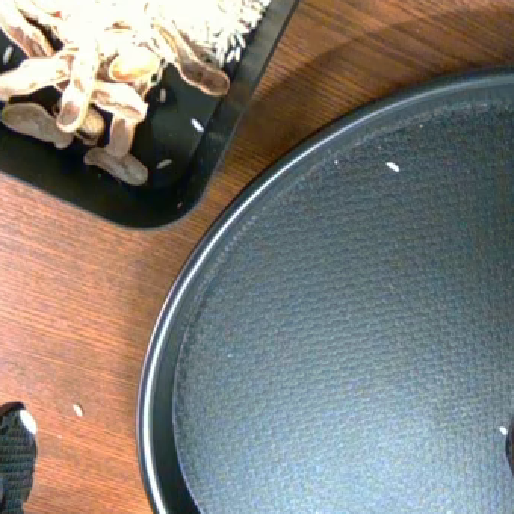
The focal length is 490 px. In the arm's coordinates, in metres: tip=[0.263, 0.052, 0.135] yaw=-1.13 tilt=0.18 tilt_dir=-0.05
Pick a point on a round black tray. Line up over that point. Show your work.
Round black tray: pixel (168, 374)
Spot straight below the gripper: (246, 237)
Error right in the picture ≈ -0.038 m
Error up in the picture ≈ -0.065 m
Picture right, in the arm's axes = (cos(yaw), sin(yaw)) = (cos(-1.13), sin(-1.13)) = (0.427, -0.904)
Picture up, in the arm's axes = (-sin(yaw), cos(yaw)) = (0.904, 0.427)
Move = error right * picture right + error up * picture up = -0.038 * (0.427, -0.904) + (-0.065) * (0.904, 0.427) = (-0.075, 0.007) m
Goal = tip + move = (0.263, 0.052) + (-0.075, 0.007) = (0.188, 0.059) m
Distance to move = sqrt((-0.075)^2 + 0.007^2) = 0.075 m
Lined up already (within 0.02 m)? 0.075 >= 0.02, so no
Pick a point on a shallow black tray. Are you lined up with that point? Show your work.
Shallow black tray: pixel (168, 200)
Spot straight below the gripper: (246, 237)
Error right in the picture ≈ -0.034 m
Error up in the picture ≈ 0.020 m
Picture right, in the arm's axes = (cos(yaw), sin(yaw)) = (cos(-1.13), sin(-1.13)) = (0.427, -0.904)
Picture up, in the arm's axes = (-sin(yaw), cos(yaw)) = (0.904, 0.427)
Move = error right * picture right + error up * picture up = -0.034 * (0.427, -0.904) + 0.020 * (0.904, 0.427) = (0.004, 0.039) m
Goal = tip + move = (0.263, 0.052) + (0.004, 0.039) = (0.267, 0.091) m
Distance to move = sqrt(0.004^2 + 0.039^2) = 0.039 m
Lined up (within 0.02 m)? 0.039 >= 0.02, so no
